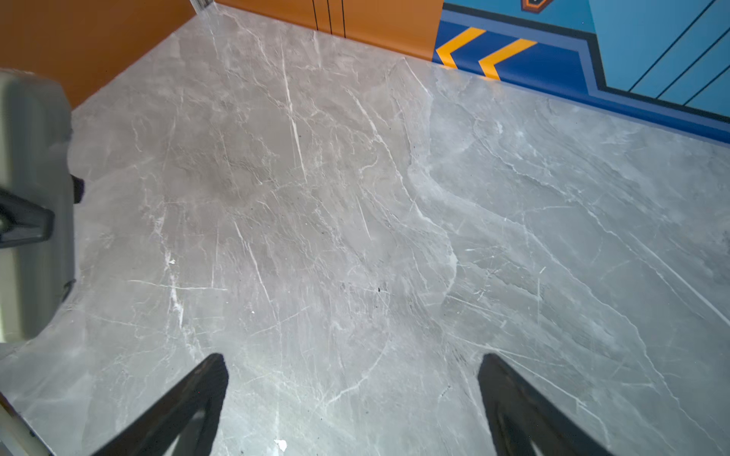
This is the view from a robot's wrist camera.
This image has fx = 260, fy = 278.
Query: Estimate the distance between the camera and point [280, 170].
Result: approximately 39.9 centimetres
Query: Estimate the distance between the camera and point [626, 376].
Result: approximately 26.0 centimetres
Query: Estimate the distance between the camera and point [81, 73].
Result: approximately 52.6 centimetres
